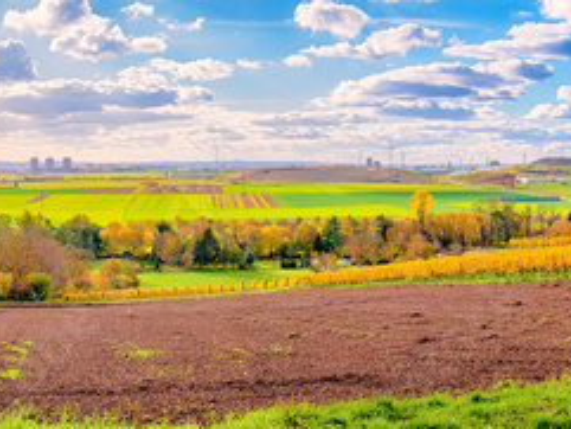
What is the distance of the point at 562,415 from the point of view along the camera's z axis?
937 cm

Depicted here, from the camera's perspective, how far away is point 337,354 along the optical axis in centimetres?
1621

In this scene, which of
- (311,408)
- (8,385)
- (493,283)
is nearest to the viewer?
(311,408)

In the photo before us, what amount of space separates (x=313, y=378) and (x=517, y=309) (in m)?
11.5

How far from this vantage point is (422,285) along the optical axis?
40623 mm

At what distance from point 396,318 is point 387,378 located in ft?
32.7

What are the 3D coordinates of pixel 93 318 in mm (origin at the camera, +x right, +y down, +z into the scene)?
(-6605, 3550, 30869)

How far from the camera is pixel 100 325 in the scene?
26.5 meters

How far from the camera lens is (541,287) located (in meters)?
31.7

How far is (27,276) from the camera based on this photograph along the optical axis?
66590mm

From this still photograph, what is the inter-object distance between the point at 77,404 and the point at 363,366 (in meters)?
4.68

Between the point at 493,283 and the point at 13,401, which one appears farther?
the point at 493,283

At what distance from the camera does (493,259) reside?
4968 centimetres

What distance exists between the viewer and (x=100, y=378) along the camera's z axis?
1420 cm

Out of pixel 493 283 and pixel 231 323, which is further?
pixel 493 283

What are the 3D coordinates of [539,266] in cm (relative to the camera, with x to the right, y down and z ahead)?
(1158, 242, 4343)

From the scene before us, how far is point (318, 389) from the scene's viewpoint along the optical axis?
12.4 metres

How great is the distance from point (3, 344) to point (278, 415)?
39.4 ft

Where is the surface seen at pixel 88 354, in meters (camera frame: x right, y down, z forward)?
(-3.93, 2.77, 17.94)

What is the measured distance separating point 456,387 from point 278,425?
123 inches

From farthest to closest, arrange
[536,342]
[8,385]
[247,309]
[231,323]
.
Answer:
[247,309]
[231,323]
[536,342]
[8,385]

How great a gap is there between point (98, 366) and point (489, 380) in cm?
687

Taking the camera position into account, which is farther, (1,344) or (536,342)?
(1,344)
